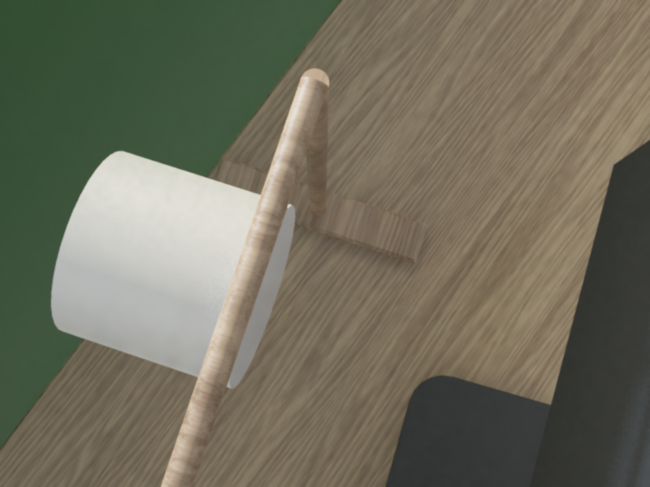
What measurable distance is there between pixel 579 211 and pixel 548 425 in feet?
0.619

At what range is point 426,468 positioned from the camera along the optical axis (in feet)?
2.465

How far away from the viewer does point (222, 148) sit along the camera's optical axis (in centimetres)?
154.7

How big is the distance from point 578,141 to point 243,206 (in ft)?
1.315

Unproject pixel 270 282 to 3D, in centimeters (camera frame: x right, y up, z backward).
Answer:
(-2.6, -1.8, -49.8)

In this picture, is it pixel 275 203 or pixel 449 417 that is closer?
pixel 275 203

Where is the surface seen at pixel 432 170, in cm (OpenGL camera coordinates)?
(8.1, 5.4, -78.9)

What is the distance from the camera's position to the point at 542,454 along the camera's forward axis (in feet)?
2.176

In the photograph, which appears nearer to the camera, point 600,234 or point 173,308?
point 173,308

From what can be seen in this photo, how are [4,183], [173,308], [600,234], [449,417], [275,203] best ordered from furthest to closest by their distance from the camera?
[4,183] > [449,417] > [600,234] > [173,308] > [275,203]

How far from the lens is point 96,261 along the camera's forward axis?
452mm

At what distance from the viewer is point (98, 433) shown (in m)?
0.766

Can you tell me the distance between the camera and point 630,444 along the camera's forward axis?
49.2cm

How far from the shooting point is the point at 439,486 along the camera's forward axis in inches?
29.53

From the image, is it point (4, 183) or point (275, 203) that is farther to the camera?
point (4, 183)

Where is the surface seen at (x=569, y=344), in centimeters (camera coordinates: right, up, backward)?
(15.7, -6.5, -67.6)

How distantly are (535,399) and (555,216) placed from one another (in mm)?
137

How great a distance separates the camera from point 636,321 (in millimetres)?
540

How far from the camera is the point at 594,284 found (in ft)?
2.149

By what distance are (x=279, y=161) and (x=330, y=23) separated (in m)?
0.408

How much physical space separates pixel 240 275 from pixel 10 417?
1150 millimetres

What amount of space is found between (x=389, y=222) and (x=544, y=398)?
0.562ft

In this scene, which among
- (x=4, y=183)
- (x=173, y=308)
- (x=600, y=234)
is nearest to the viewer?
(x=173, y=308)
